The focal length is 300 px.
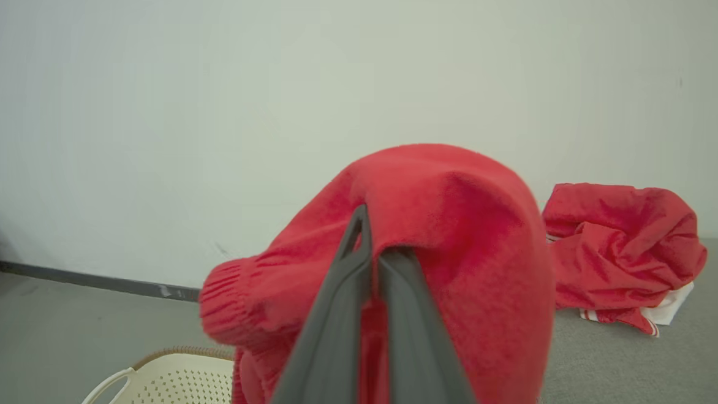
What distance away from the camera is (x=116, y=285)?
0.818 m

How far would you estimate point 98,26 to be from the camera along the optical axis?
1.669 feet

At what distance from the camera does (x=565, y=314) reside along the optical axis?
31.7 cm

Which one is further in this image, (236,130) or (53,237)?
(53,237)

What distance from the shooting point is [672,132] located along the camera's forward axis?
455 mm

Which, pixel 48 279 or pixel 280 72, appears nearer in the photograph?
pixel 280 72

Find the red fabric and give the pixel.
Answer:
(457, 229)

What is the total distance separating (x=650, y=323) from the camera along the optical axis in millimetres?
277

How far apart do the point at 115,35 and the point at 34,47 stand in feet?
0.641

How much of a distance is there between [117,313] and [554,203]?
3.189 feet

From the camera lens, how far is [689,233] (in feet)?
0.859

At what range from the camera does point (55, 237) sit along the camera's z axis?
781mm

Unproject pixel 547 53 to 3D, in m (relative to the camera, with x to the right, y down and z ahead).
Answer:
(0.273, -0.215, 0.436)

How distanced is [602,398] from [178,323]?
0.817 meters

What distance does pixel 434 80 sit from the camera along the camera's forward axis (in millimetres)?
478

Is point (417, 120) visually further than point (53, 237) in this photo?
No

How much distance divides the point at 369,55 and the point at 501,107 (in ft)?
0.732

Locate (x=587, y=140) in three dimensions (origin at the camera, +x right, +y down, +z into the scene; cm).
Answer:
(36.7, -9.9, 48.3)
